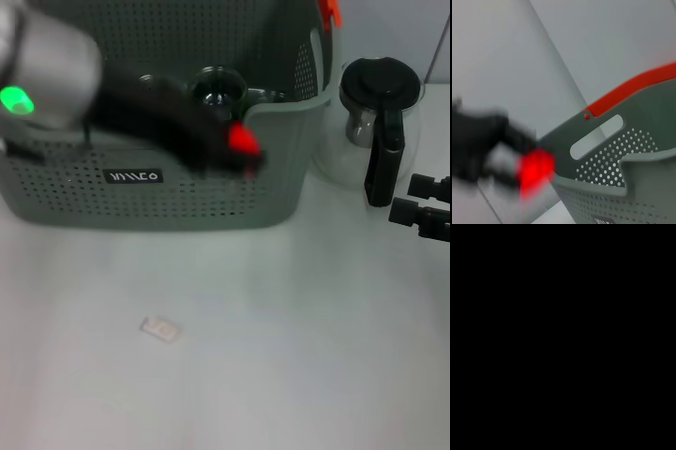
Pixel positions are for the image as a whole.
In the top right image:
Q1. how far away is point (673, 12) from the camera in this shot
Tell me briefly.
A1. Looking through the camera, point (673, 12) is about 55.1 cm away.

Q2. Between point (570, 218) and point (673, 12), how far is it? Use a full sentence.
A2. Taking depth into account, point (673, 12) and point (570, 218) are 43.6 cm apart.

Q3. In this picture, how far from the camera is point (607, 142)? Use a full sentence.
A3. Relative to the camera, point (607, 142) sits at a depth of 63.4 cm.

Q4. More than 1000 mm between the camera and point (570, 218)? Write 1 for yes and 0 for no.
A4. 0

